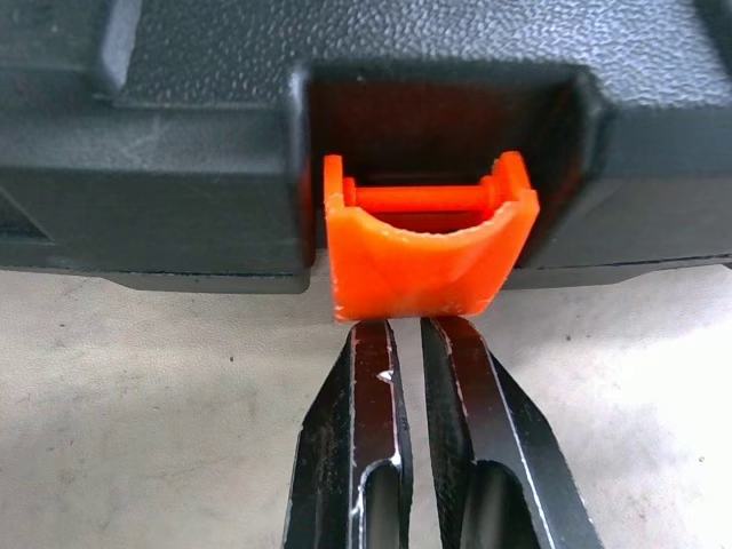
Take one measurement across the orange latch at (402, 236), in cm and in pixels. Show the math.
Actual size ≈ 2.8 cm
Endpoints: (326, 238), (528, 234)
Apparent size = √((528 - 326)² + (238 - 234)²) = 202 px
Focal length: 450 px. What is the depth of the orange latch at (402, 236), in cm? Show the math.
Depth = focal length · actual size / apparent size = 450 · 2.8 / 202 = 6.2 cm
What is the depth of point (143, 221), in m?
0.064
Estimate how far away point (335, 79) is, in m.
0.056
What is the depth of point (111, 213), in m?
0.062
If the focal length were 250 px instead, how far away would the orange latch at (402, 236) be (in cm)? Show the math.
Depth = focal length · actual size / apparent size = 250 · 2.8 / 202 = 3.5 cm
